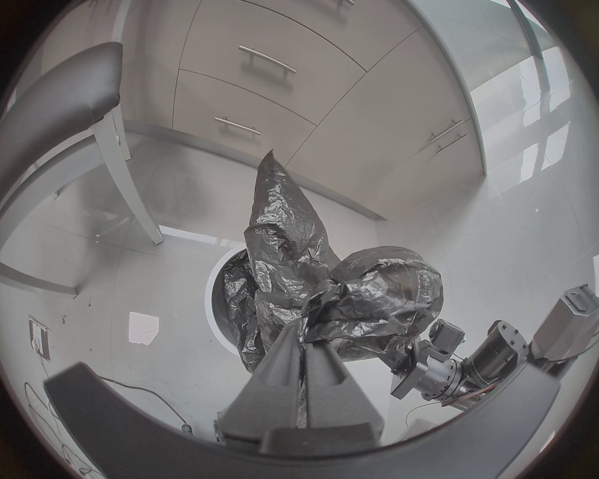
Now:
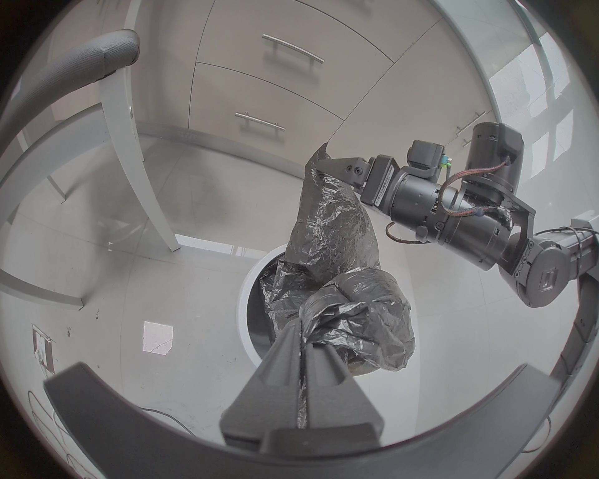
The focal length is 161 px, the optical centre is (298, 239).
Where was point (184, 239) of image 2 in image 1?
[170, 230]
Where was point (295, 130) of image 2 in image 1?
[271, 134]
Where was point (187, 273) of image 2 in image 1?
[169, 264]
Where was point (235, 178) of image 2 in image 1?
[215, 176]
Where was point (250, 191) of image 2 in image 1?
[229, 188]
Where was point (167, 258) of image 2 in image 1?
[151, 250]
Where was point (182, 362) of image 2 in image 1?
[164, 343]
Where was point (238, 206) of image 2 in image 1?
[217, 203]
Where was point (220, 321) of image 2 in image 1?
[197, 307]
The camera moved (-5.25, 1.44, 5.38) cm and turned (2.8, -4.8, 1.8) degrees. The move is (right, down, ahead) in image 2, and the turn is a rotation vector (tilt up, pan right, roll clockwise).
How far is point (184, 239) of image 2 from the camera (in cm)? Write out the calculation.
Same point in image 1: (170, 230)
Lens distortion: too large to triangulate
Depth by eye ≈ 39.4 cm
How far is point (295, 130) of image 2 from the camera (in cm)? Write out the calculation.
Same point in image 1: (271, 134)
Lens distortion: too large to triangulate
Depth by eye ≈ 44.8 cm
